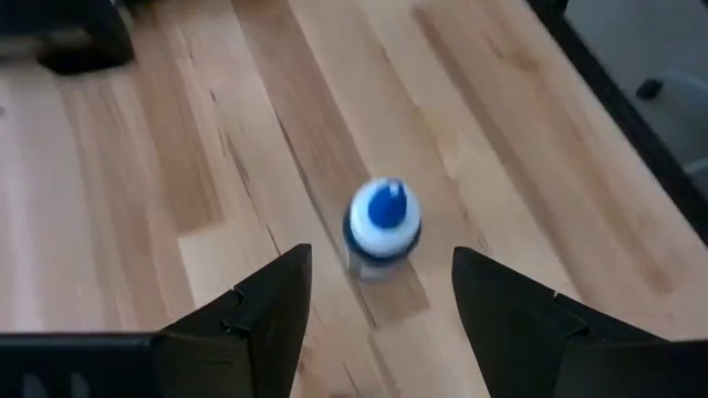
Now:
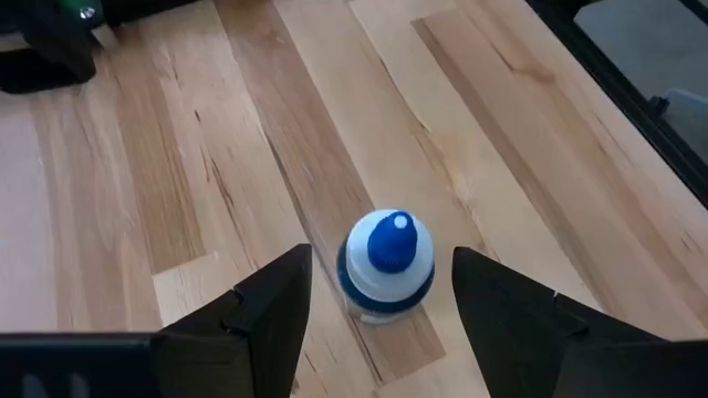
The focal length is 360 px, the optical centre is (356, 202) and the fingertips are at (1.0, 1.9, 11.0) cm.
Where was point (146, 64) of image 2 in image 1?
[163, 46]
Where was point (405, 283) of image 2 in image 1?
[398, 238]
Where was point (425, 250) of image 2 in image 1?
[413, 211]
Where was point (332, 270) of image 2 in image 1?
[336, 235]
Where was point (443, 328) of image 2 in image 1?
[428, 285]
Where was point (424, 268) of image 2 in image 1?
[412, 226]
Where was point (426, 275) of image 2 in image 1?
[414, 233]
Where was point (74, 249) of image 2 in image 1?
[106, 214]
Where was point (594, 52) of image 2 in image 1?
[577, 42]
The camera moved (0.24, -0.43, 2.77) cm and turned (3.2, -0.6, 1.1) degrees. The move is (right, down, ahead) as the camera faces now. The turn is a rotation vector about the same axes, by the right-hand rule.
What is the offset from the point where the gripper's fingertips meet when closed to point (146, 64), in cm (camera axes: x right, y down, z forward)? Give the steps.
Same point in image 1: (163, 46)
Lens distortion: small
Without the rotation = (163, 46) rotated by (-3.2, 0.6, -1.1) degrees = (169, 74)
Disparity in x = 169 − 146 = 23 px
Pixels from centre = 169 − 356 = -187 px
Depth = (focal length × move right − pixels from centre × move ahead) / disparity = (360 × 0.24 − (-187) × 2.77) / 23 = (86.4 − (-517.99)) / 23 = 604.39 / 23 = 26.3 cm
Right of the camera ≈ -15.6 cm
Down from the camera ≈ -10.2 cm
From the fingertips = (right, down, depth) − fingertips = (-15.6, -10.2, 26.3) − (1.0, 1.9, 11.0) = (-16.6, -12.1, 15.3) cm
Between the fingers? no
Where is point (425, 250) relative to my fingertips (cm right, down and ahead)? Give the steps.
Same point in image 1: (413, 211)
Lens distortion: small
Without the rotation = (413, 211) rotated by (-3.2, 0.6, -1.1) degrees = (417, 230)
Disparity in y = 230 − 250 = -20 px
Pixels from centre = 230 − 202 = 28 px
Depth = (focal length × move down − pixels from centre × move ahead) / disparity = (360 × (-0.43) − 28 × 2.77) / (-20) = (-154.8 − 77.56) / (-20) = -232.36 / (-20) = 11.6 cm
Right of the camera = (x − centre x) × depth / focal length = (425 − 356) × 11.6 / 360 = 2.2 cm
Down from the camera = (y − centre y) × depth / focal length = (250 − 202) × 11.6 / 360 = 1.5 cm
From the fingertips = (right, down, depth) − fingertips = (2.2, 1.5, 11.6) − (1.0, 1.9, 11.0) = (1.2, -0.4, 0.6) cm
Between the fingers? maybe
